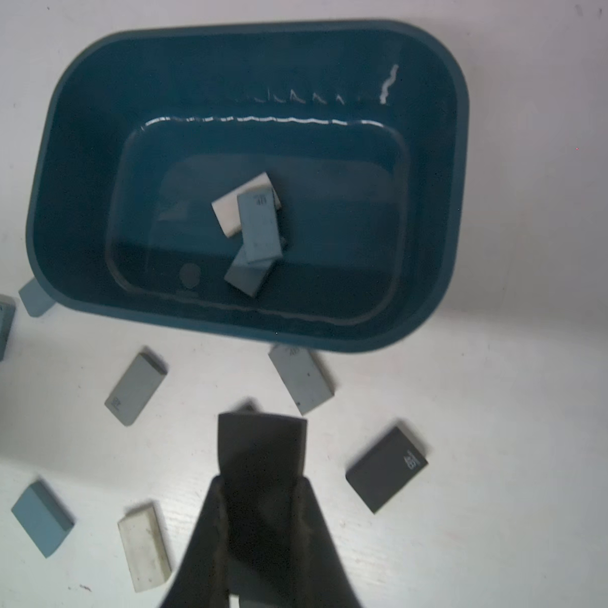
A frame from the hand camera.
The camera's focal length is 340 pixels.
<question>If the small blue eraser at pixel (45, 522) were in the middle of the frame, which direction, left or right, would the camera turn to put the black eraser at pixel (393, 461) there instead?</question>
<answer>right</answer>
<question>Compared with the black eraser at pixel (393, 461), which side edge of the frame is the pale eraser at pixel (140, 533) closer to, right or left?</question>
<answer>left</answer>
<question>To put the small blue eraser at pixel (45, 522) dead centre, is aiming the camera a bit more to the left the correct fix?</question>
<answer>yes</answer>
